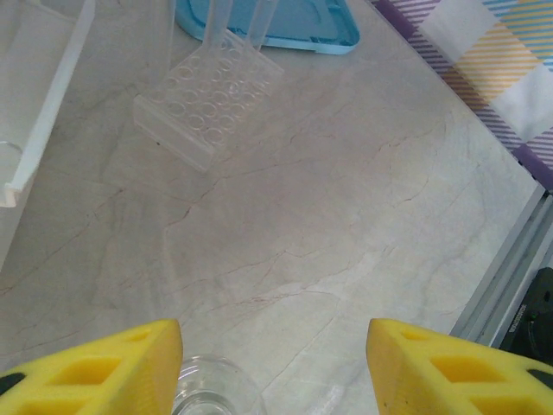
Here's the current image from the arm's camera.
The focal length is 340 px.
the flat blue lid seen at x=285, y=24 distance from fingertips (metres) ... 0.422
